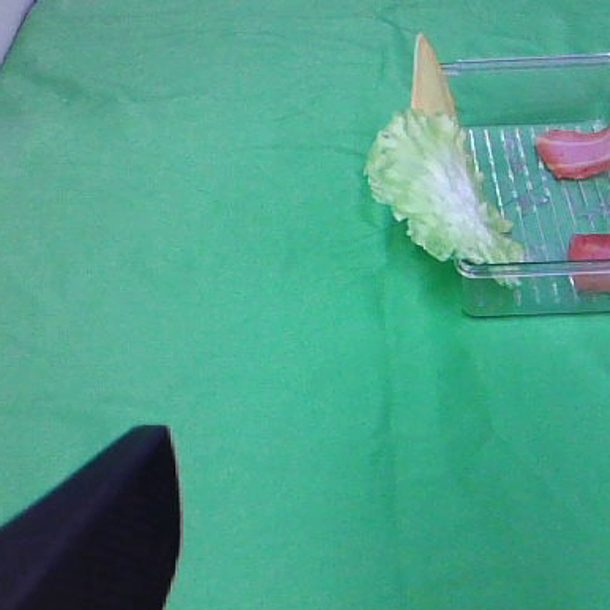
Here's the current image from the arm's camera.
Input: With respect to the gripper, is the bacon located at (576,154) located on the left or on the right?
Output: right
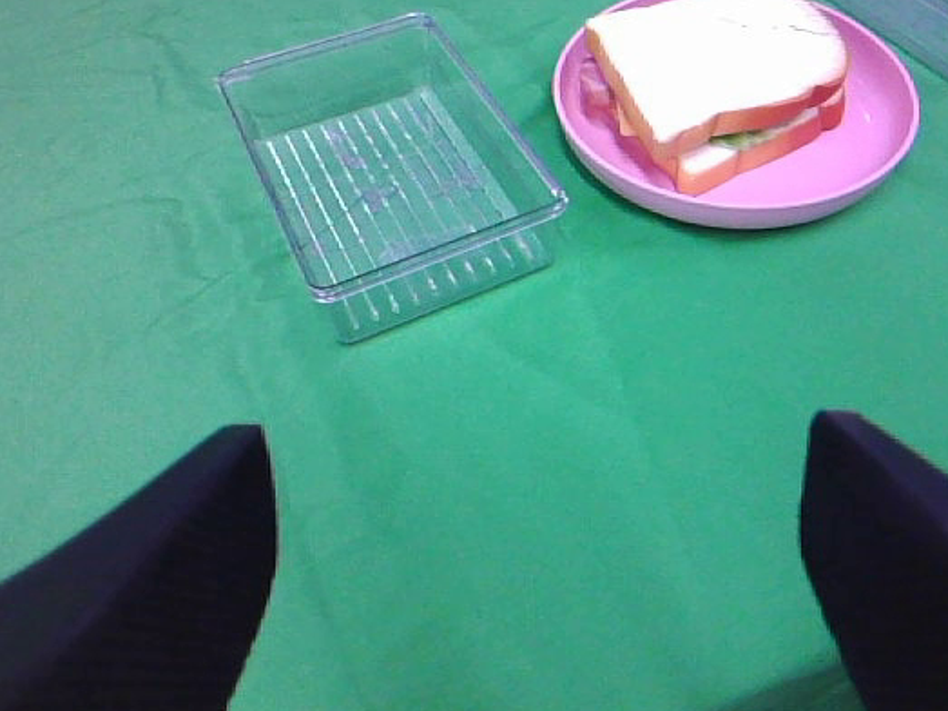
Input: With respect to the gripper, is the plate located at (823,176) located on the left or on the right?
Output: right
